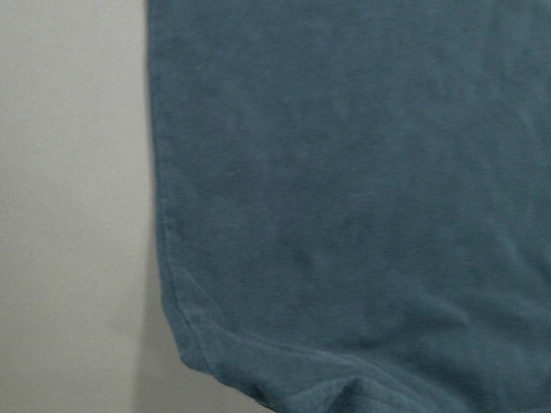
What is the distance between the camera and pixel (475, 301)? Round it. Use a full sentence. Looking through the camera, pixel (475, 301) is about 0.22 m away.
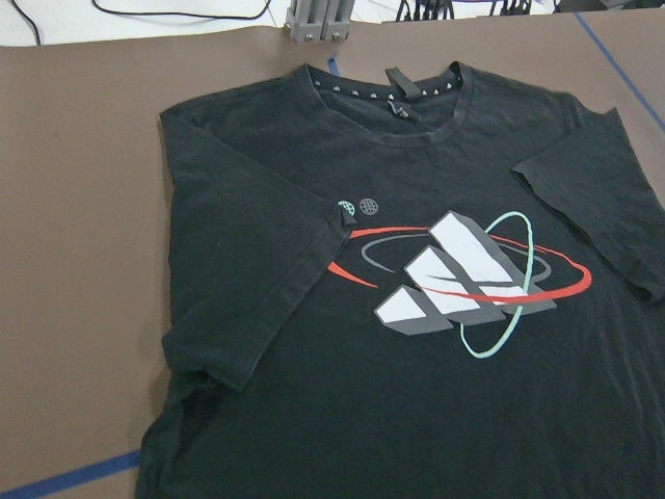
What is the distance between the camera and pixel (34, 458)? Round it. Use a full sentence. Looking through the camera, pixel (34, 458) is about 0.30 m away.
